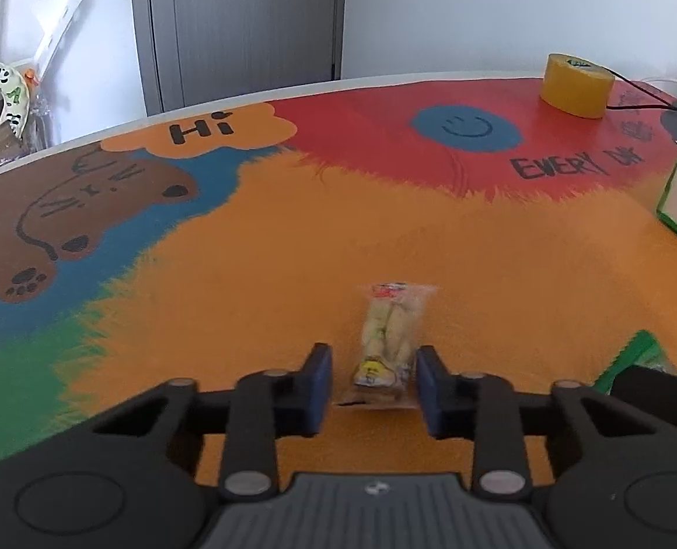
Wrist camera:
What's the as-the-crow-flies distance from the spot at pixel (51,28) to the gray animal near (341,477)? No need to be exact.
I'd need a view that shows the gray animal, and this one doesn't.
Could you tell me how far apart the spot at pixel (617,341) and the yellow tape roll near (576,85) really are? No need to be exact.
About 0.31 meters.
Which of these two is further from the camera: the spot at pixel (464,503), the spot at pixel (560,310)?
The spot at pixel (560,310), I'd say.
